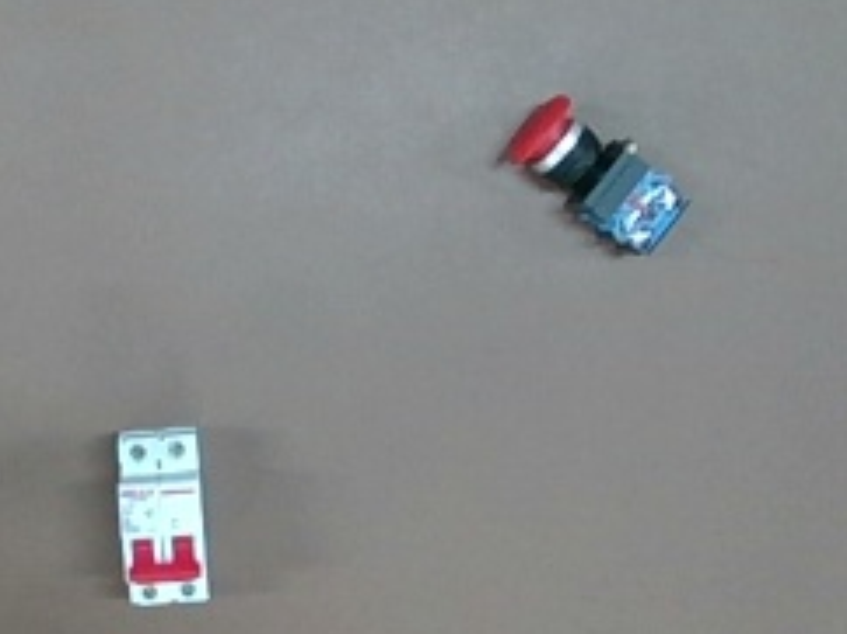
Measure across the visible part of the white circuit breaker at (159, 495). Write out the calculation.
Real size ≈ 7.6 cm
Opposite edges: (155, 433), (167, 604)
Apparent size = √((167 − 155)² + (604 − 433)²) = 171 px
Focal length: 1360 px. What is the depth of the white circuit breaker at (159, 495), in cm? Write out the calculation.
Distance from the camera = focal length × real size ÷ apparent size = 1360 × 7.6 ÷ 171 = 60.4 cm
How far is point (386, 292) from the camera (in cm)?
64.2
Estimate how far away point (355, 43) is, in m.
0.630
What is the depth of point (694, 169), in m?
0.638
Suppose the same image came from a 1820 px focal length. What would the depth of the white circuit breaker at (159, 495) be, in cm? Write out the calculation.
Distance from the camera = focal length × real size ÷ apparent size = 1820 × 7.6 ÷ 171 = 80.9 cm
